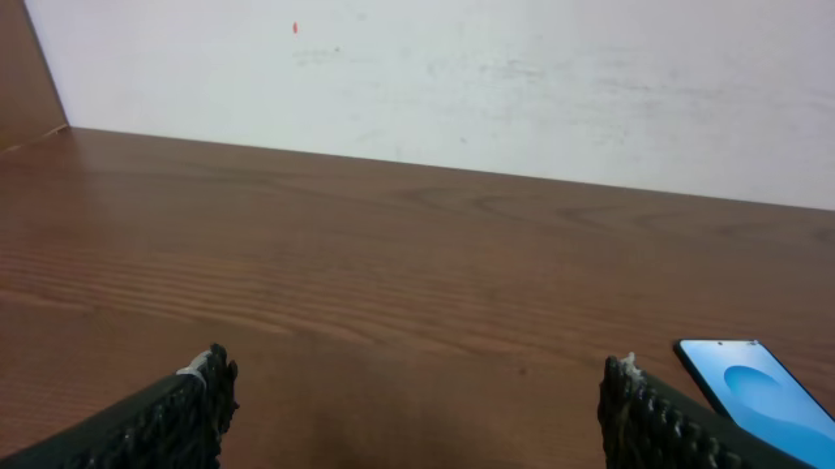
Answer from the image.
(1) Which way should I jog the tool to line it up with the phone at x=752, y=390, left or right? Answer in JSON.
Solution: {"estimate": "right"}
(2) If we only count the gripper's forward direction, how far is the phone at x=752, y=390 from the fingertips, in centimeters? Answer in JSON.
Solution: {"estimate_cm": 15.4}
